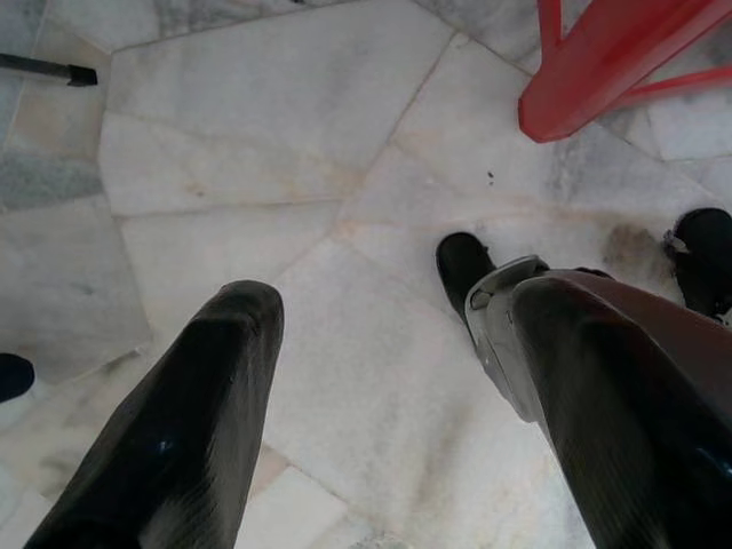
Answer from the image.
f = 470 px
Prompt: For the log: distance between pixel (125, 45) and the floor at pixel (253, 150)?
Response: around 0.237 metres

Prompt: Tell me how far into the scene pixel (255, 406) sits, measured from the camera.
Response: around 0.082 metres

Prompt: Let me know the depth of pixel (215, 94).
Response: around 0.644 metres

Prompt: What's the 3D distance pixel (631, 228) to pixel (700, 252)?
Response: around 0.084 metres

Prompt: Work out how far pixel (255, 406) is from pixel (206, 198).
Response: around 0.628 metres

